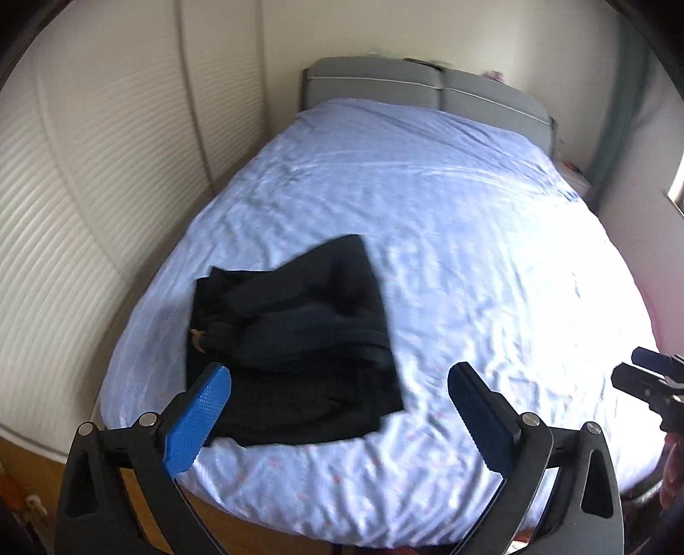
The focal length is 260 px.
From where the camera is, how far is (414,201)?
2.333ft

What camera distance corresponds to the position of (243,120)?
147.8cm

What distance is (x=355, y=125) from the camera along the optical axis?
1.126 m

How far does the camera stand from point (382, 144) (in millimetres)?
983

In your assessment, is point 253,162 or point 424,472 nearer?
point 424,472

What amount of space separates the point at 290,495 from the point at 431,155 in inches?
45.71

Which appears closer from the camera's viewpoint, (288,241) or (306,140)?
(288,241)

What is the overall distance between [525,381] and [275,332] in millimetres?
466

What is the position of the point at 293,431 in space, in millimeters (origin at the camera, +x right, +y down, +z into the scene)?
(-69, 208, 345)

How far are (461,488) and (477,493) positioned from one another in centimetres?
3.5

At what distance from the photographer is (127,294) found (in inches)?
31.23

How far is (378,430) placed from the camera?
1.206ft

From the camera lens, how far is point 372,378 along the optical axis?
39.4cm

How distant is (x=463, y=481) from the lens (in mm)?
306

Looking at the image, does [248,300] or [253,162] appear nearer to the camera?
[248,300]

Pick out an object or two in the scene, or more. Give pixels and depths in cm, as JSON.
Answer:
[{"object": "bed", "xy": [470, 239], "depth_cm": 62.3}, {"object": "pants", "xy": [294, 337], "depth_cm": 29.7}]

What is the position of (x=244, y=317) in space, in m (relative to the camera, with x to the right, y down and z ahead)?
(-0.122, 0.035, 0.320)

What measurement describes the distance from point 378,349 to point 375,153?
2.858 feet
